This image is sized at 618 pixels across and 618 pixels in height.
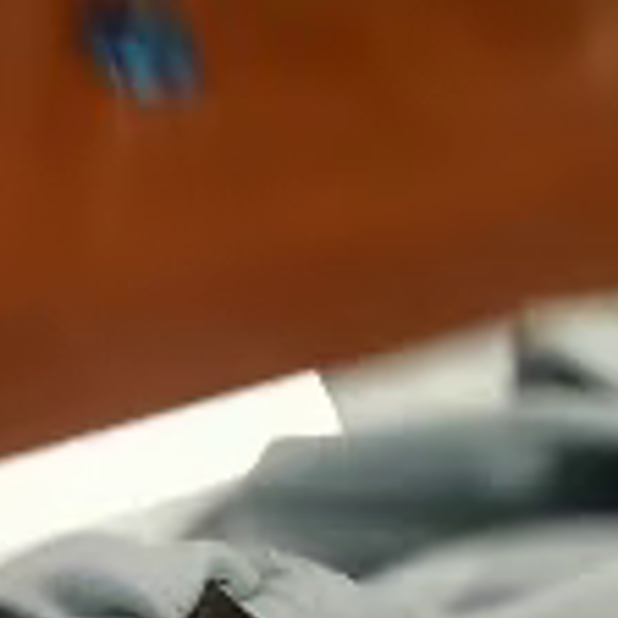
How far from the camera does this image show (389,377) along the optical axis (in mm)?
985

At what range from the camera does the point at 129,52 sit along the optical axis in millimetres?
2046

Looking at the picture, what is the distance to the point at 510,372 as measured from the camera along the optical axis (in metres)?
1.039

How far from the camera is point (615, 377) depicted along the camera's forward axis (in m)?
1.065

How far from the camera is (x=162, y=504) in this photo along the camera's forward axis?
831 mm

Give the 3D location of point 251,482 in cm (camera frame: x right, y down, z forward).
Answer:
(-3.7, 11.3, 85.9)

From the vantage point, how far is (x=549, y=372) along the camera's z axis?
3.470ft

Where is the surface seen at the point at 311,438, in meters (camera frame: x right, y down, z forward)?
(0.002, 0.089, 0.912)

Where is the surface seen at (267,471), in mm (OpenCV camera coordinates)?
(-27, 107, 872)

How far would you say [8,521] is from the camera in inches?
30.71

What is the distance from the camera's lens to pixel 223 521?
835mm

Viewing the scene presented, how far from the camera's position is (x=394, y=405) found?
0.966m
